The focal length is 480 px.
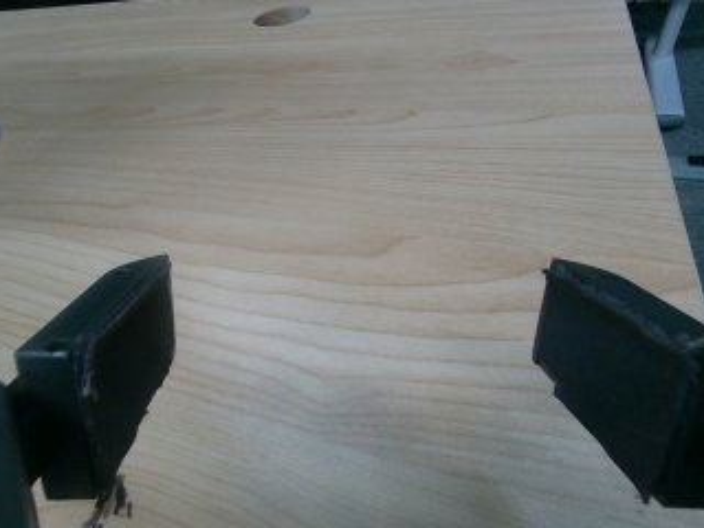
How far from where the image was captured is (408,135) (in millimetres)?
240

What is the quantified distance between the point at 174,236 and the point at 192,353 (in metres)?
0.067

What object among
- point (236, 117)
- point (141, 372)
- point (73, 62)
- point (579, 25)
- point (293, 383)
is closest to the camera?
point (141, 372)

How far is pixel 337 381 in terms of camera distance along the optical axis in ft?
0.472

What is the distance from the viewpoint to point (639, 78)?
25.5 centimetres

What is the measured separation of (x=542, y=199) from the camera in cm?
19.5

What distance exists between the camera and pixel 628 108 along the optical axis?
235 millimetres

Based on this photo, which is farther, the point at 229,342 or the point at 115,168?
the point at 115,168

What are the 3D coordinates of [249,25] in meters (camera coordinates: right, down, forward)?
(-0.086, -0.200, 0.391)

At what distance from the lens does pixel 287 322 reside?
16.2cm

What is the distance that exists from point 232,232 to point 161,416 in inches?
3.34

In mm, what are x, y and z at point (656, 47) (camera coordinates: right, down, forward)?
(863, -619, 1446)

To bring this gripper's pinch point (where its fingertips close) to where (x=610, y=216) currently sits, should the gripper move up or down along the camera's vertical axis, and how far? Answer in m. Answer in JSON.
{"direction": "up", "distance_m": 0.026}

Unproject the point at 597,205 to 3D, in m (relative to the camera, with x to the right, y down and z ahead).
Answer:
(0.092, -0.022, 0.189)

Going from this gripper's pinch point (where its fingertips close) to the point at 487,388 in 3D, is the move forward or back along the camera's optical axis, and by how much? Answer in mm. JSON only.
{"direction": "forward", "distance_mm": 26}

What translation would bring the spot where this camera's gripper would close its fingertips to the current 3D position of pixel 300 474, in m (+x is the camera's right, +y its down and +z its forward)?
(-0.012, 0.047, 0.012)

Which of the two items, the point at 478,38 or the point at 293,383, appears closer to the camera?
the point at 293,383

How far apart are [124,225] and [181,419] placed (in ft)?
0.363

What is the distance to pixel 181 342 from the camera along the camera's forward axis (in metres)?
0.160

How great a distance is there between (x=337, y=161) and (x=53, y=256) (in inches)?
5.38

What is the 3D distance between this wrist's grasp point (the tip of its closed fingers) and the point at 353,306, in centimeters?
5.2

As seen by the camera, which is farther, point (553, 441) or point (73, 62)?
point (73, 62)

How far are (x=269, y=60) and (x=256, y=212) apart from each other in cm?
17.3

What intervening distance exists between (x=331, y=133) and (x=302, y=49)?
4.88 inches

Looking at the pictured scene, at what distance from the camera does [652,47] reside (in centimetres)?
148.5

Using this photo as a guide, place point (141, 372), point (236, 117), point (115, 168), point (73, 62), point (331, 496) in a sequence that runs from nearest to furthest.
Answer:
point (141, 372)
point (331, 496)
point (115, 168)
point (236, 117)
point (73, 62)

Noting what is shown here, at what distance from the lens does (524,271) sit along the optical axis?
16.9 centimetres
